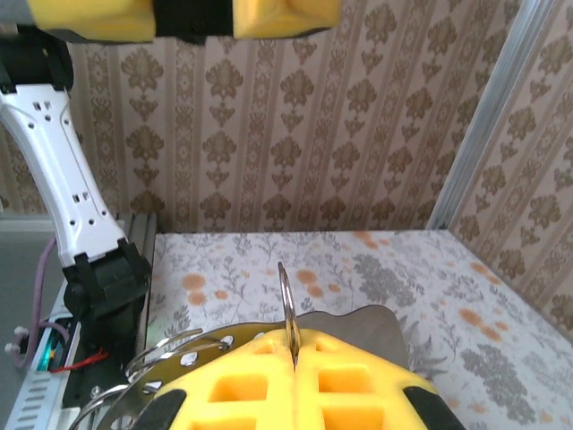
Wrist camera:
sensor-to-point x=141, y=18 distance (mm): 70
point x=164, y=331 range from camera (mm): 497
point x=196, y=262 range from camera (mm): 636
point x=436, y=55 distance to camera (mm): 716
